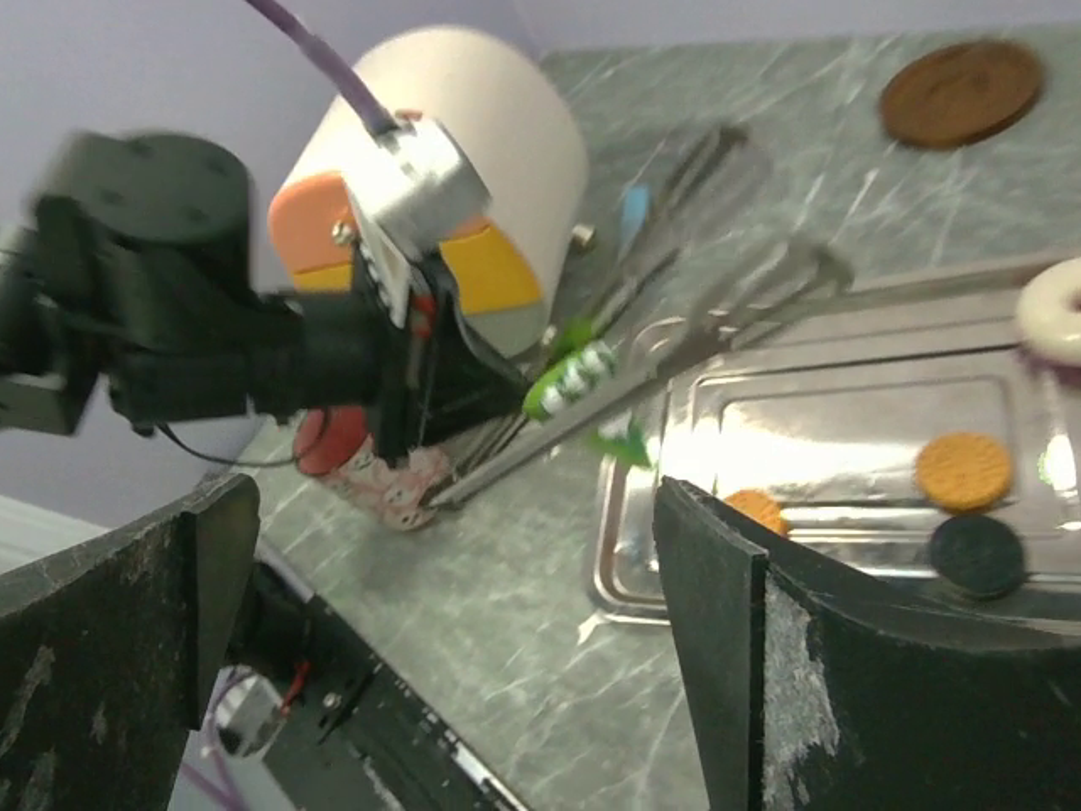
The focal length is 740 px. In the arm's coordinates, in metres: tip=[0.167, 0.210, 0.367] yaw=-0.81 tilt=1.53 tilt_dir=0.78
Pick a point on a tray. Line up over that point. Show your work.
Tray: at (799, 421)
Spot straight below the gripper: (822, 787)
Gap right in the image: about 0.045 m, after correcting for the viewing angle (in raw pixels, the point is left of the landing spot)
Gap up in the image: about 0.227 m
Image right, in the arm's axes = (cos(yaw), sin(yaw)) = (cos(-0.81), sin(-0.81)) = (0.689, -0.724)
Image up, in the arm's axes = (-sin(yaw), cos(yaw)) = (0.724, 0.689)
Move = gap right * image right + gap up * image up = 0.045 * (0.689, -0.724) + 0.227 * (0.724, 0.689) = (0.195, 0.124) m
Target = tip + move = (0.167, 0.210) + (0.195, 0.124) = (0.362, 0.334) m
Length of the move = sqrt(0.195^2 + 0.124^2) = 0.231 m
Lined up to begin with (within 0.02 m)? 0.231 >= 0.02, so no
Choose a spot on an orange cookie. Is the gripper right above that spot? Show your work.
Orange cookie: at (963, 460)
Spot straight below the gripper: (822, 787)
Gap right in the image: about 0.125 m
Gap up in the image: about 0.160 m
Image right, in the arm's axes = (cos(yaw), sin(yaw)) = (cos(-0.81), sin(-0.81)) = (0.689, -0.724)
Image up, in the arm's axes = (-sin(yaw), cos(yaw)) = (0.724, 0.689)
Move = gap right * image right + gap up * image up = 0.125 * (0.689, -0.724) + 0.160 * (0.724, 0.689) = (0.202, 0.020) m
Target = tip + move = (0.167, 0.210) + (0.202, 0.020) = (0.369, 0.230) m
Length of the move = sqrt(0.202^2 + 0.020^2) = 0.203 m
Lined up (within 0.02 m)? 0.203 >= 0.02, so no
